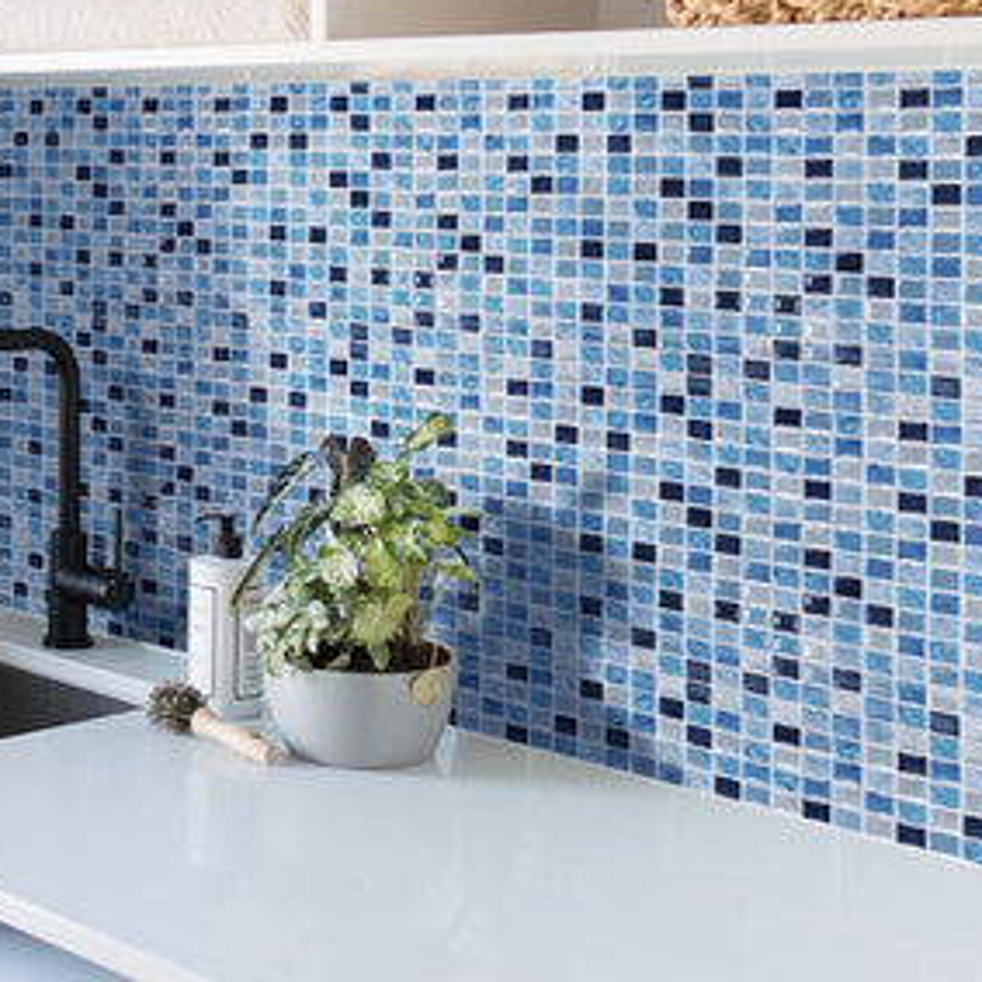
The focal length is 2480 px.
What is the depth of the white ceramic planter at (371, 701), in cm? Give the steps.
Endpoints: (268, 716), (454, 696)
Real span ~ 16.0 cm
Span in pixels = sqrt((454 - 268)**2 + (716 - 696)**2) = 187 px
Depth = focal length * real span / span in pixels = 2480 * 16.0 / 187 = 212.2 cm
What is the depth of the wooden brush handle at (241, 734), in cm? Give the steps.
Endpoints: (190, 716), (280, 759)
Real span ~ 8.8 cm
Span in pixels = sqrt((280 - 190)**2 + (759 - 716)**2) = 100 px
Depth = focal length * real span / span in pixels = 2480 * 8.8 / 100 = 218.2 cm
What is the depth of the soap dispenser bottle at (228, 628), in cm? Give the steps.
Endpoints: (224, 511), (224, 716)
Real span ~ 18.7 cm
Span in pixels = 716 - 511 = 205 px
Depth = focal length * real span / span in pixels = 2480 * 18.7 / 205 = 226.2 cm
